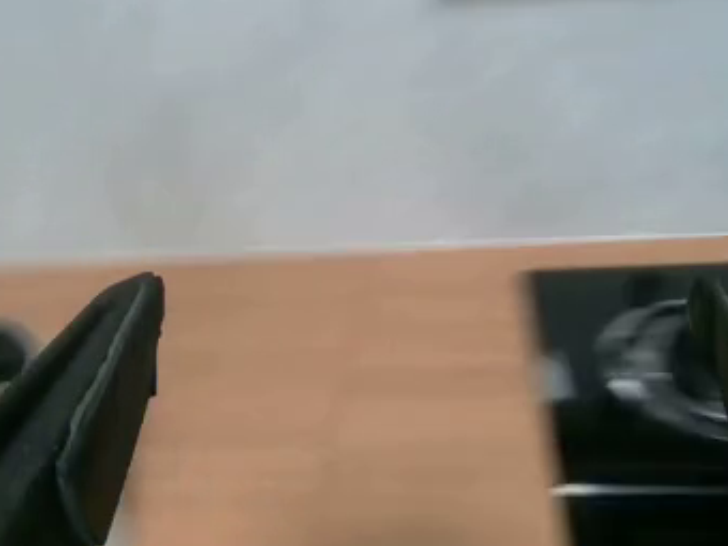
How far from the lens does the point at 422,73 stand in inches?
32.20

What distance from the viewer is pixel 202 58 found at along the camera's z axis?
2.687 feet

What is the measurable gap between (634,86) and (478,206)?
23.2cm

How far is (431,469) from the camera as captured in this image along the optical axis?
566 mm

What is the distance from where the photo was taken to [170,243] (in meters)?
0.952

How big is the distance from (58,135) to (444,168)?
48.0cm

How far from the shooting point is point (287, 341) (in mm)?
737

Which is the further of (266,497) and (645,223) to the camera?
(645,223)

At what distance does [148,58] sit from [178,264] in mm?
245

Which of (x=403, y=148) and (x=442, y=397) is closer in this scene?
(x=442, y=397)

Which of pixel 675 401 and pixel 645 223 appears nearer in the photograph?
pixel 675 401

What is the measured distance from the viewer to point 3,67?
835mm

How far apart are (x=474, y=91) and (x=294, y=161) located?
0.774ft

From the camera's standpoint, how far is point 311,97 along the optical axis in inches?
33.07

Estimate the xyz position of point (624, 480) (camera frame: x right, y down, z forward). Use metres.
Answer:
(0.205, 0.164, 0.539)

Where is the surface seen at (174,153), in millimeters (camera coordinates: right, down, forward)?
(-236, -150, 887)

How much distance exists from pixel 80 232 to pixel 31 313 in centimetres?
17.0

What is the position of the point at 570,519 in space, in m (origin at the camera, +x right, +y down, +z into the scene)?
(0.156, 0.185, 0.514)

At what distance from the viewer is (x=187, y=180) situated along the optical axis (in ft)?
2.978

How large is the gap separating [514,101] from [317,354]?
382 mm

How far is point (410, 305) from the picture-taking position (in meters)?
0.768
